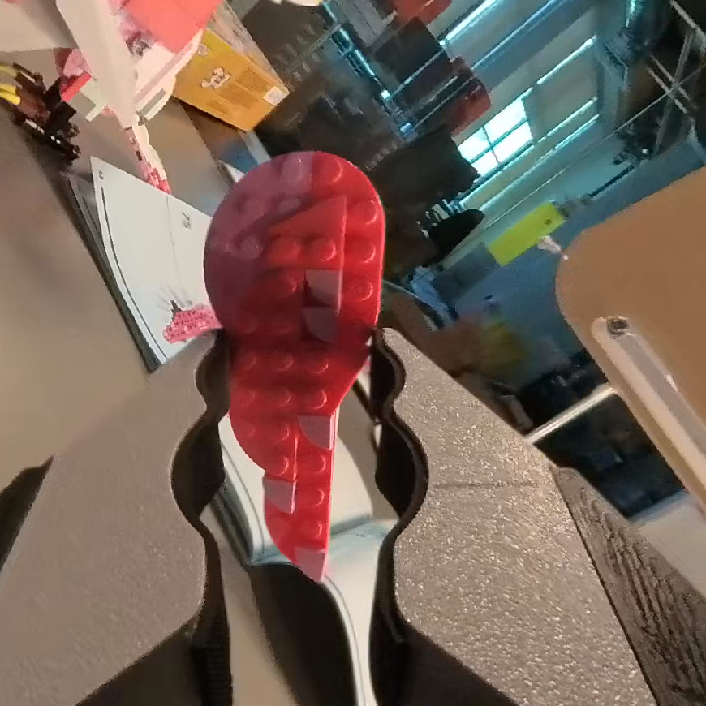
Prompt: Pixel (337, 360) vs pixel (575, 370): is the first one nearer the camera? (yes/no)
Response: Yes

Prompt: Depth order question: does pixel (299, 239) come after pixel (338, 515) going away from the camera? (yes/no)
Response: No

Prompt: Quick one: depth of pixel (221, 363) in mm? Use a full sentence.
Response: The estimated depth of pixel (221, 363) from the camera is 122 millimetres.

